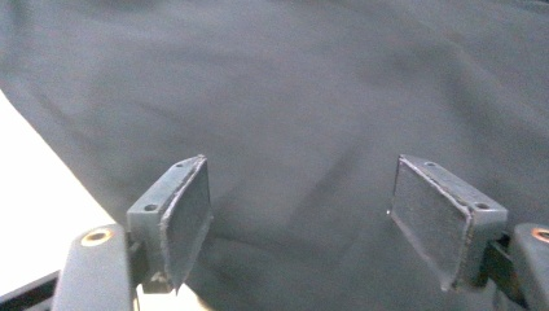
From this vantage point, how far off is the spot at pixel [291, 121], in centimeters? roughly 16.4 centimeters
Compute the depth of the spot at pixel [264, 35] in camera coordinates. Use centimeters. roughly 18.7 centimeters
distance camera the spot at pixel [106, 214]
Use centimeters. roughly 11.9 centimeters
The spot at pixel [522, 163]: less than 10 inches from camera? yes
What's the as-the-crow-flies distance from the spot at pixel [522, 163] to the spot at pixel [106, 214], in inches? roughly 8.7 inches
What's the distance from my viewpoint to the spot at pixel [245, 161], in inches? roughly 6.0 inches
